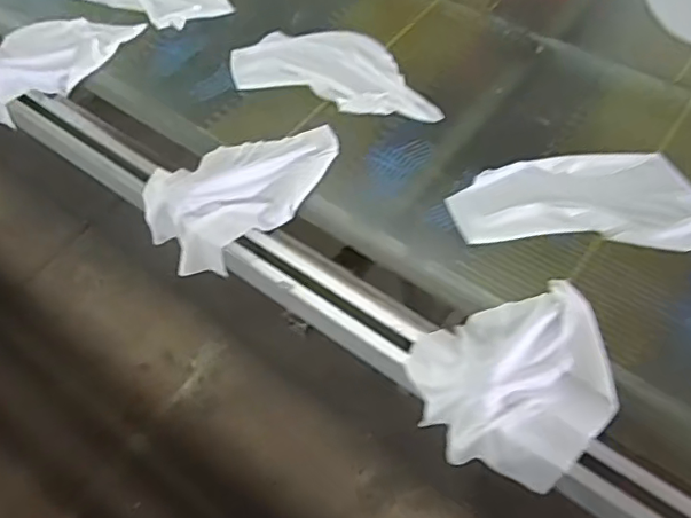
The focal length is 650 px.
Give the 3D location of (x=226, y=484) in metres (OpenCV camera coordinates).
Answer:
(-0.273, 0.518, 1.514)

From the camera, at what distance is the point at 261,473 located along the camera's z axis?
1505 millimetres

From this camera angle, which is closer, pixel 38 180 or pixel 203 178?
pixel 203 178

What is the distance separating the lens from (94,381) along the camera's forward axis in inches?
66.45

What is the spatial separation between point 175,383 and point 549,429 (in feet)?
3.882

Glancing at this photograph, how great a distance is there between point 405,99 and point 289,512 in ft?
3.136

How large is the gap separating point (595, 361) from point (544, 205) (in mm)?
245

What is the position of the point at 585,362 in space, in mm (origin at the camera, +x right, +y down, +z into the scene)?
(291, 126, 776)

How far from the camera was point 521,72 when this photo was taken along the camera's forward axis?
108.7 cm

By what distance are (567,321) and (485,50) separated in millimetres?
546

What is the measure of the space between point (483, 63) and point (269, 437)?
958mm

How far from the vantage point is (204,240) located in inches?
36.35

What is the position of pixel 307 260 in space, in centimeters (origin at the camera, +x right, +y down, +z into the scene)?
(-5.1, 0.2, 89.3)

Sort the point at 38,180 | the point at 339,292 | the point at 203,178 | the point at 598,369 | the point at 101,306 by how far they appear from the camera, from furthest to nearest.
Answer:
the point at 38,180 → the point at 101,306 → the point at 203,178 → the point at 339,292 → the point at 598,369

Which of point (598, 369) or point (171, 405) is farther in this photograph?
point (171, 405)

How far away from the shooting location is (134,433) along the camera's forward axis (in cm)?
160.7

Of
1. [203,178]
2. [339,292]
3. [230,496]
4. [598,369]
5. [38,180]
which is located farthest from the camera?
[38,180]

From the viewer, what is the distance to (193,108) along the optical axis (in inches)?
45.27

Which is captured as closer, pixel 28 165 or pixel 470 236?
pixel 470 236

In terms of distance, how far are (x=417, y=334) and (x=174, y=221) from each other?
15.56 inches

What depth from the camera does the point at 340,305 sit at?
32.78 inches

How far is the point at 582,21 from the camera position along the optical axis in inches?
47.18

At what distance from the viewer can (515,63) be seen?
1109 mm
